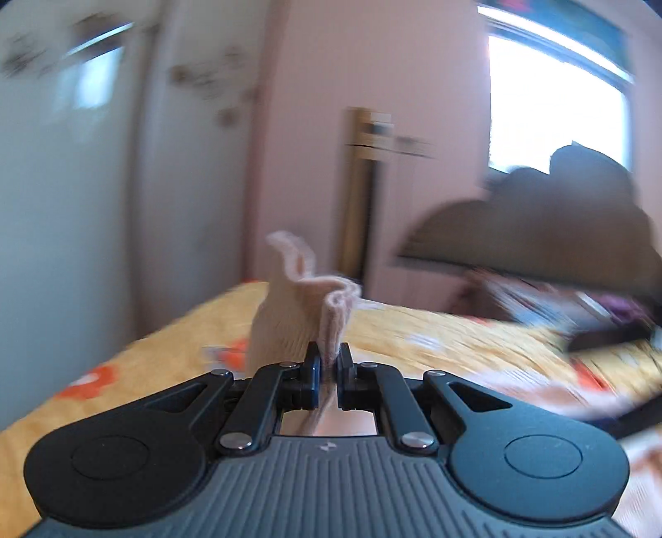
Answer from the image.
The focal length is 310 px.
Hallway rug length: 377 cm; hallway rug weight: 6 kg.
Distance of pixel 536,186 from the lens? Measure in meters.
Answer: 1.2
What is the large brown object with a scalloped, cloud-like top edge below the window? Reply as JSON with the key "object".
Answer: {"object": "headboard"}
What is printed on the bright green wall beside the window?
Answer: The wall beside the window is pink, not bright green, and it looks plain.
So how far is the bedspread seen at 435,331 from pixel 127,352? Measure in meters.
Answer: 0.5
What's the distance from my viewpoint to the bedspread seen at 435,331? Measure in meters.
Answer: 0.6
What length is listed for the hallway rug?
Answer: The hallway rug's listed length is 377 cm.
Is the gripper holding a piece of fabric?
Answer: Yes, a pale pinkish one.
